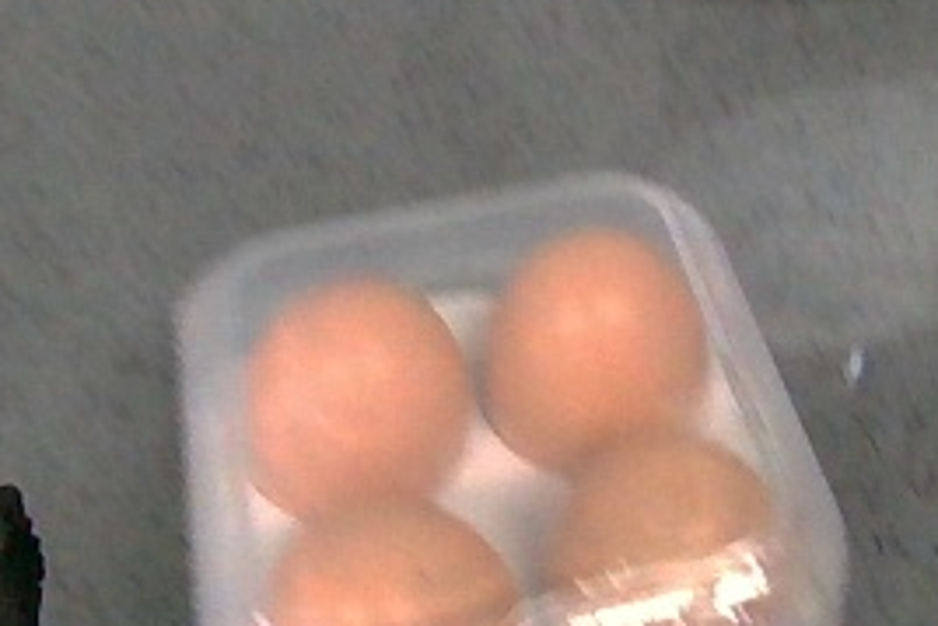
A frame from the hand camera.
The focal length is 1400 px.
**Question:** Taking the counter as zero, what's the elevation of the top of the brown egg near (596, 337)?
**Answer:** 6 cm

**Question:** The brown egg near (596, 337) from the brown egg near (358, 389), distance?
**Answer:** 4 cm

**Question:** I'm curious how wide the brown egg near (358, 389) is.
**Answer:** 4 cm

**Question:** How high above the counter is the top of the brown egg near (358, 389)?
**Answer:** 6 cm

